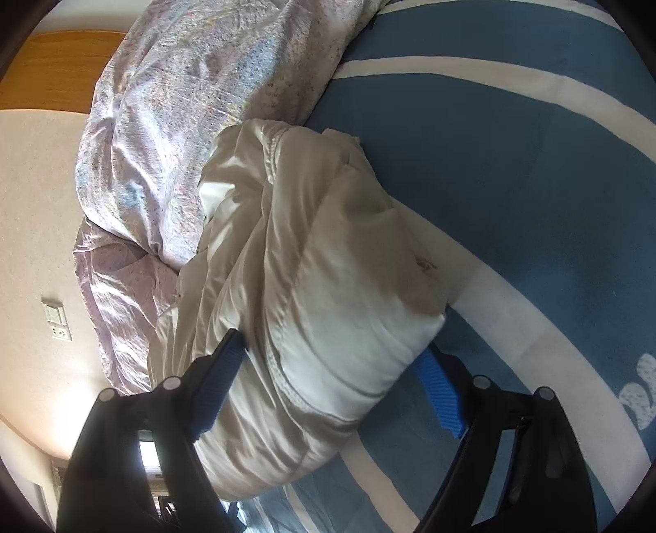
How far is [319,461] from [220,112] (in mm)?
324

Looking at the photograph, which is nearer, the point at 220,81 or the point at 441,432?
the point at 441,432

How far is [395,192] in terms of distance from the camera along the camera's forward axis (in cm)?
15.6

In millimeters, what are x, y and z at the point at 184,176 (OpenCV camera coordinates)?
(-173, -112, 257)

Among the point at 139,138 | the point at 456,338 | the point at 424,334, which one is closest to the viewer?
the point at 424,334

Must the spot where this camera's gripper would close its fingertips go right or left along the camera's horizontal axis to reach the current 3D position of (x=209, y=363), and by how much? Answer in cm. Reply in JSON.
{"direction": "left", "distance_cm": 4.7}

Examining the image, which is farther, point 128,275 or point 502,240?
point 128,275

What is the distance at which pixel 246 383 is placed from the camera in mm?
111

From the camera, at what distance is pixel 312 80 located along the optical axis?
0.775 feet

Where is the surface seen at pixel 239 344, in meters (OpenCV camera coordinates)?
(-0.041, 0.036, 0.109)

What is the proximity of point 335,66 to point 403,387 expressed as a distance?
13.14 inches

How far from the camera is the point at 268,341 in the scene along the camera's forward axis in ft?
0.35

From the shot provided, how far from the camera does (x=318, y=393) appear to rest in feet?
0.33

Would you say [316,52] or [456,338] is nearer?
[456,338]

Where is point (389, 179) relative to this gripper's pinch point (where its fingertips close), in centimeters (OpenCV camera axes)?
(4.2, -9.7, 3.2)

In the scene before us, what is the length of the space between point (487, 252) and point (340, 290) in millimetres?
76

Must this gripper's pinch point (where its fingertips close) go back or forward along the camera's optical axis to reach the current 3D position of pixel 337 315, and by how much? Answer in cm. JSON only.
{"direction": "back", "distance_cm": 3.8}

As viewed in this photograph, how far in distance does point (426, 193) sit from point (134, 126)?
1.123 ft

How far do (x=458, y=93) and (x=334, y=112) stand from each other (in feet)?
0.47

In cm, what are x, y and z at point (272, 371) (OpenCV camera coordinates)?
(-2.4, 4.7, 10.5)

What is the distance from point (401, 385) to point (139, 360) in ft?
1.82

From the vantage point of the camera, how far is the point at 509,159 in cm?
9.6

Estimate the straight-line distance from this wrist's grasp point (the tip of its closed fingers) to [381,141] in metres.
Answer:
0.15

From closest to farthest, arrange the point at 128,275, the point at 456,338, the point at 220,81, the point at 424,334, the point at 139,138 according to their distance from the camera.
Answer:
the point at 424,334
the point at 456,338
the point at 220,81
the point at 139,138
the point at 128,275

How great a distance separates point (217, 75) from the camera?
19.4 cm

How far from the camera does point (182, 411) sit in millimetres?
61

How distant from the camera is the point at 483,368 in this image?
0.10 m
